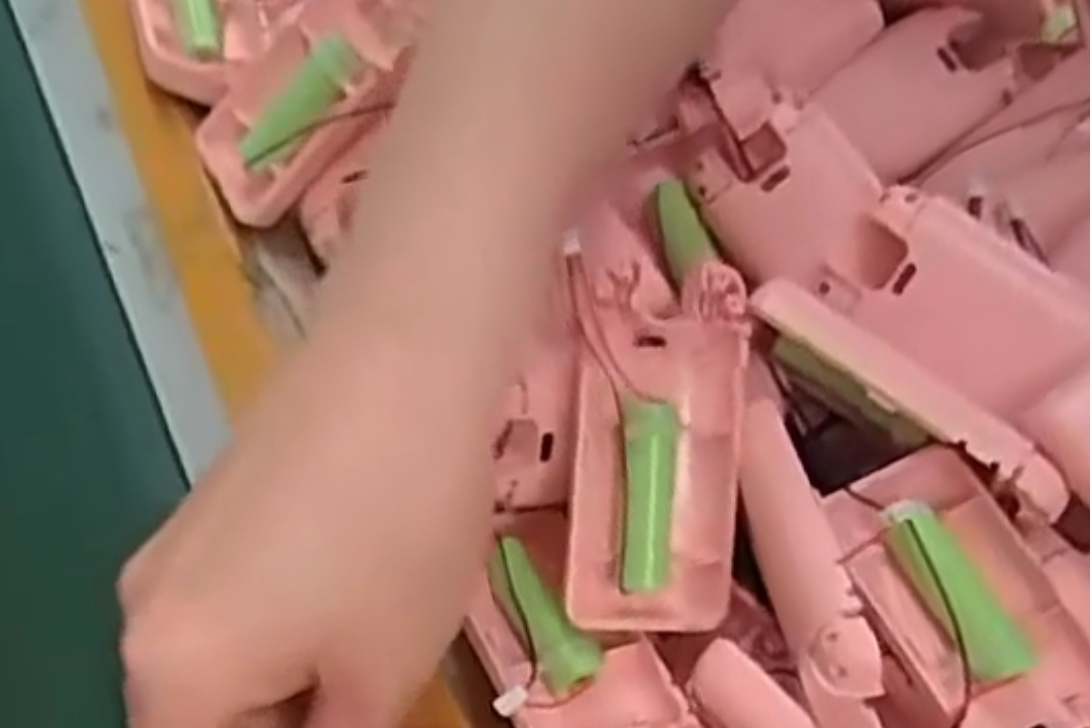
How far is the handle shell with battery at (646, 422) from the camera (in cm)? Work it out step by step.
Edges: (621, 211), (618, 635)
Real span ≈ 11.0 cm
Span in pixels = √((621 - 618)² + (635 - 211)²) = 424 px
Focal length ≈ 1310 px
Distance from the camera = focal length × real span / span in pixels = 1310 × 11.0 / 424 = 34.0 cm
